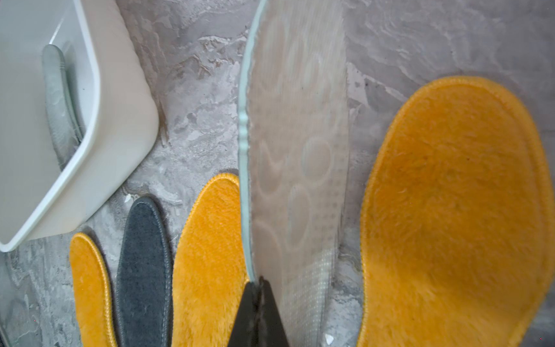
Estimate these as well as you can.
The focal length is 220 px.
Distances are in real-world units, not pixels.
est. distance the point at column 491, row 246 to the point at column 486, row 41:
10 centimetres
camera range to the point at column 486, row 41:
13 centimetres
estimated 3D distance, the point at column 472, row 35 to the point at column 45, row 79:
54 centimetres
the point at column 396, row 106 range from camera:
14 centimetres
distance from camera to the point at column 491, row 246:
11 centimetres
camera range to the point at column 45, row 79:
32 centimetres
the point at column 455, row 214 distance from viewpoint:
12 centimetres
